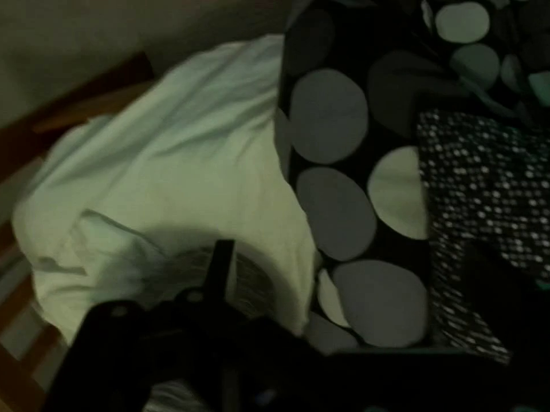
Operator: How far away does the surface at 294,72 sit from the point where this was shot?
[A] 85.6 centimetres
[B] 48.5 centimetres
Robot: B
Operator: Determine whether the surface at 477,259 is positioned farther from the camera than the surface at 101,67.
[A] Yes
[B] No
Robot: B
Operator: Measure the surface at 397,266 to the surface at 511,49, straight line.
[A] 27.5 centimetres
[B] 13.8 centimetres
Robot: A
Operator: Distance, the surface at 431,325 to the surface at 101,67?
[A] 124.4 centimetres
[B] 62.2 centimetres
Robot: A
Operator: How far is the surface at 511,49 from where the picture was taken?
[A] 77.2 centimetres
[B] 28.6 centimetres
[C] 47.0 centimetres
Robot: C
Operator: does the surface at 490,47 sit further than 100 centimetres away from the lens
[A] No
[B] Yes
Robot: A
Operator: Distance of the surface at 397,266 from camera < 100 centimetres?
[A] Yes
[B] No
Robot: A
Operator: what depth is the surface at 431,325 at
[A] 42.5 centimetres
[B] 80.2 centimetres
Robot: A
